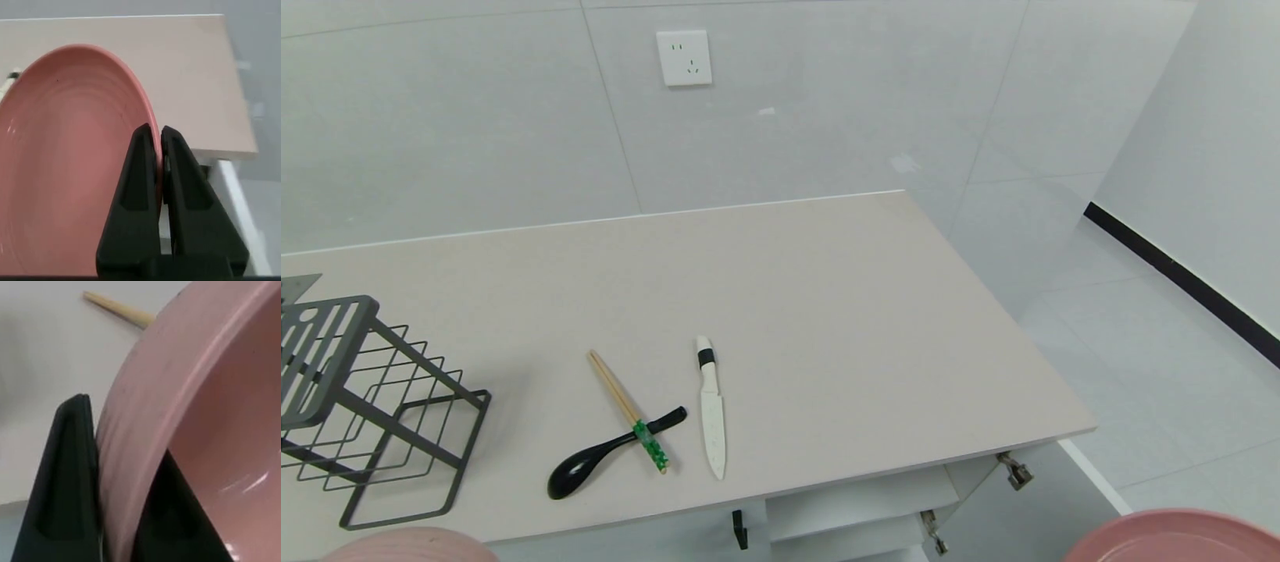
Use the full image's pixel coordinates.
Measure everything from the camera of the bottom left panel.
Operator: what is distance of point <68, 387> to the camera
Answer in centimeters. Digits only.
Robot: 36.3
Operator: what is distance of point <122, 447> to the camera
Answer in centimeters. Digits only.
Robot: 8.4
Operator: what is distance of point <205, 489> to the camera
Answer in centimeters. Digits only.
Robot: 16.0
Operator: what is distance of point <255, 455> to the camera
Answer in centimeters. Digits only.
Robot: 16.5
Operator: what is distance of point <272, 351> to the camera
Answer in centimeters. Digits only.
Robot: 14.7
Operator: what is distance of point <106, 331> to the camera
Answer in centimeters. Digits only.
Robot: 42.0
